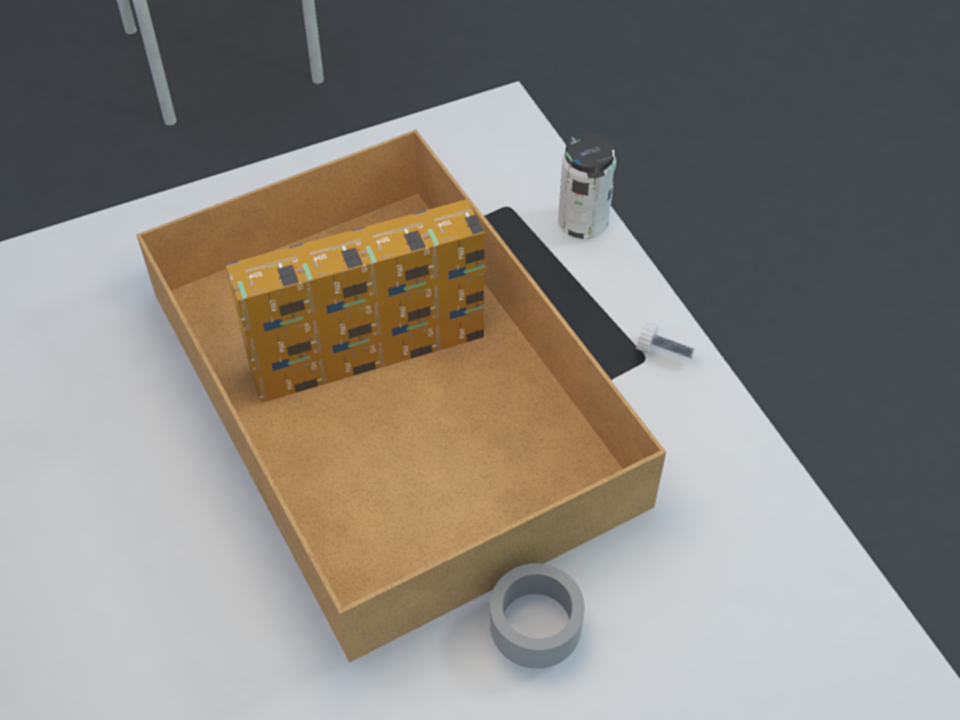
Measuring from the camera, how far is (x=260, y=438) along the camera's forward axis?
60.59 inches

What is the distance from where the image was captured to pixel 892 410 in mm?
2533

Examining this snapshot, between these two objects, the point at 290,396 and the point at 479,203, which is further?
the point at 479,203

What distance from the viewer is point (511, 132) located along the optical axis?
1878 mm

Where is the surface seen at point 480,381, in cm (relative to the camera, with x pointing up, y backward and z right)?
(-2.7, -159.3, 0.1)

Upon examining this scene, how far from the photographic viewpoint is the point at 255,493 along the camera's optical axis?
149.5 cm

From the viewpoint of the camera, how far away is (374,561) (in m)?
1.44

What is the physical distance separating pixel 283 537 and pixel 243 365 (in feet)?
0.86

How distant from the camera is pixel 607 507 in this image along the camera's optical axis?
1.42 metres

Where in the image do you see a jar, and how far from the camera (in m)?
[586, 185], 1.656 m

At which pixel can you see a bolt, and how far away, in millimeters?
(663, 342), 1604 millimeters

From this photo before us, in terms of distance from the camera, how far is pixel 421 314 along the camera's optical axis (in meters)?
1.55

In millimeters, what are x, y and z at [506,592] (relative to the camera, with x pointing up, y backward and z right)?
(-254, -1369, 29)

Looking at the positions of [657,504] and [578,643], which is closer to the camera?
[578,643]

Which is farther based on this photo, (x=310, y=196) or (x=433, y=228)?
(x=310, y=196)

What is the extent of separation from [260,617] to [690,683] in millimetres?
478

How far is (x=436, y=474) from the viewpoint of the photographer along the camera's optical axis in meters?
1.51

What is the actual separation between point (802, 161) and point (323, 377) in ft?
5.79

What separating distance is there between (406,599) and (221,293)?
563mm
